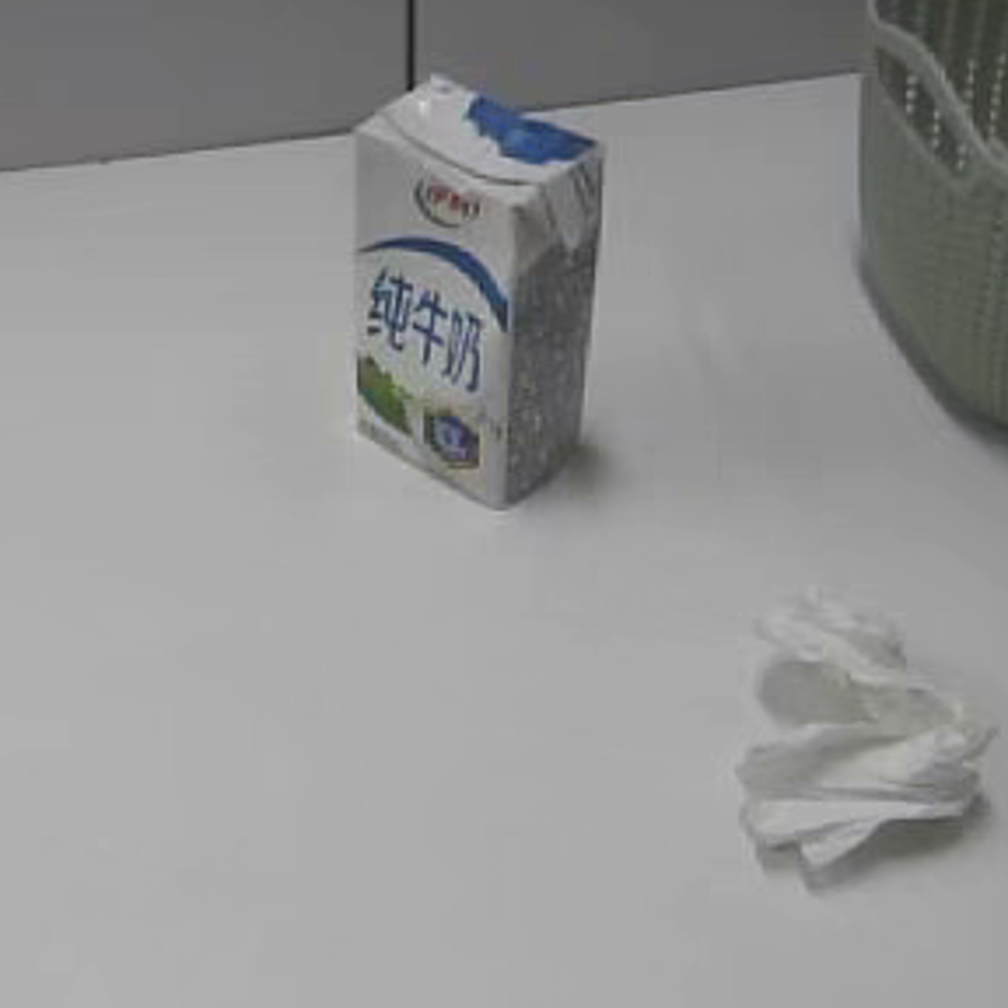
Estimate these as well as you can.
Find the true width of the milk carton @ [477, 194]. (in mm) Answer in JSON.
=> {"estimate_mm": 68}
